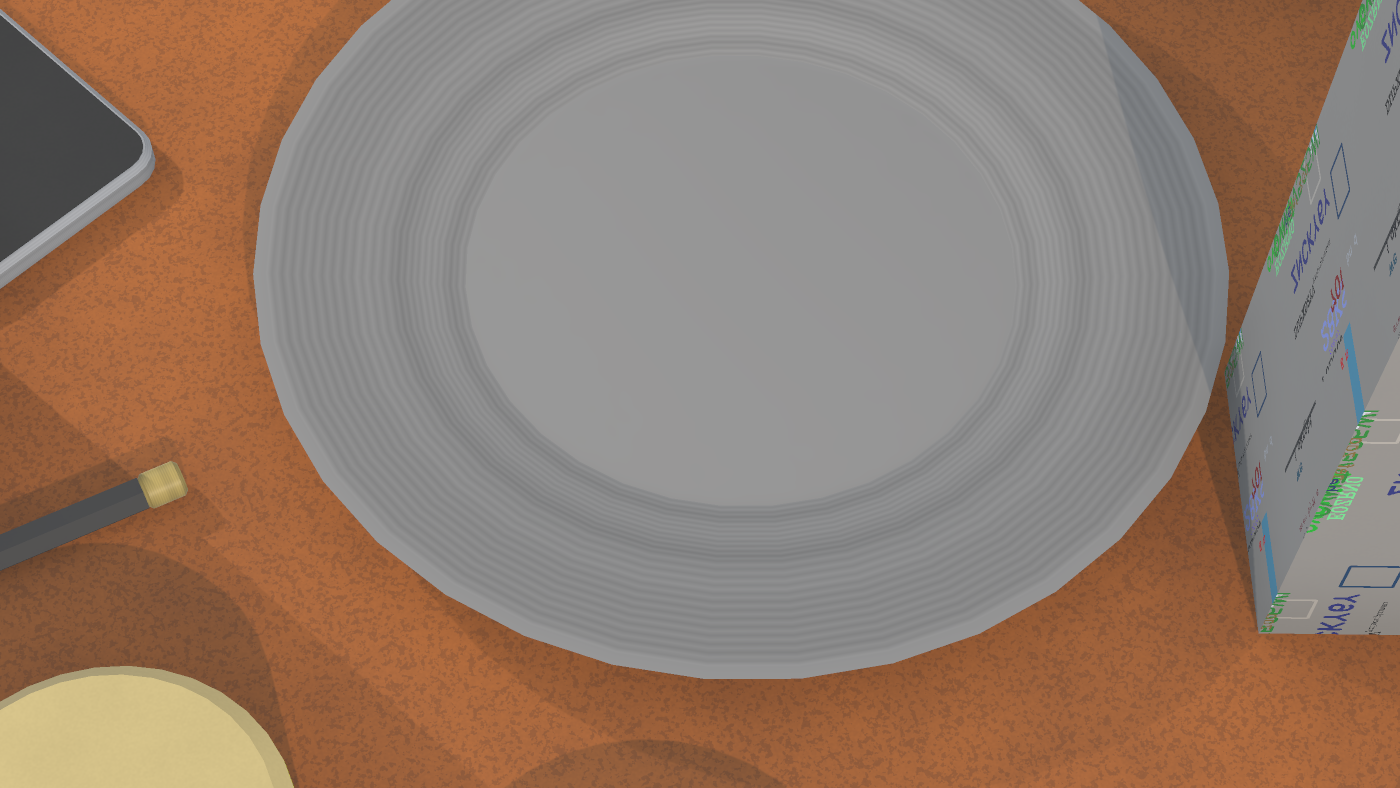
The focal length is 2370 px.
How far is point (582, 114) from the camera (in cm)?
64.2
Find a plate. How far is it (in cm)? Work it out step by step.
Position in the image: (742, 314)
Edges: (260, 339), (1224, 339)
Size in the image = 1224 - 260 = 964 px
True size ≈ 23.9 cm
Depth = focal length × true size / size in the image = 2370 × 23.9 / 964 = 58.8 cm
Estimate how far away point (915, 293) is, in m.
0.613
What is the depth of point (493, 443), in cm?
58.2
